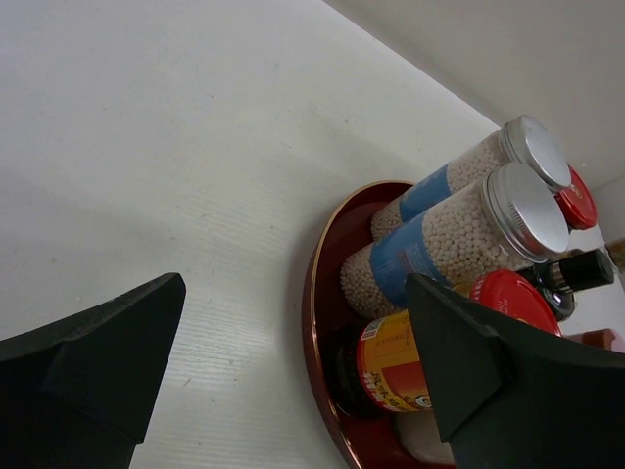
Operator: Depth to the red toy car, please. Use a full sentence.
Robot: This photo doesn't show any red toy car.
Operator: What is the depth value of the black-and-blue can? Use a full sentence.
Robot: I can't find the black-and-blue can in this picture.
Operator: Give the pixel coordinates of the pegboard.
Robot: I don't see the pegboard anywhere in the frame.
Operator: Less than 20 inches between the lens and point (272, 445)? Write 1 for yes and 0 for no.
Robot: 1
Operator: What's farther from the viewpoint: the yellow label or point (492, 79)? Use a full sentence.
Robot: In terms of distance to the camera, between the yellow label and point (492, 79) the larger belongs to point (492, 79).
